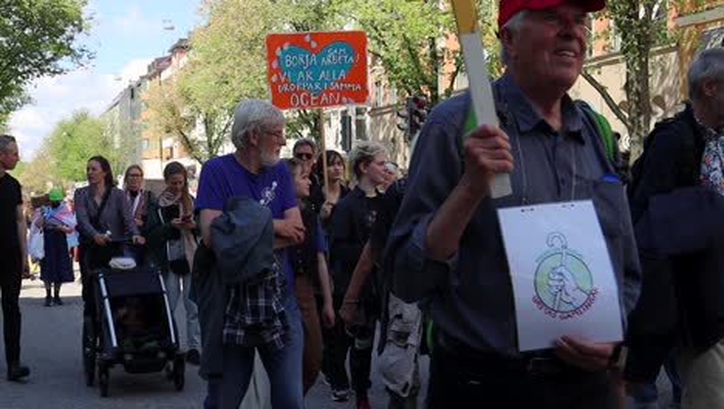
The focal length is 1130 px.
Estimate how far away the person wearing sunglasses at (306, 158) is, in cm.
962.5
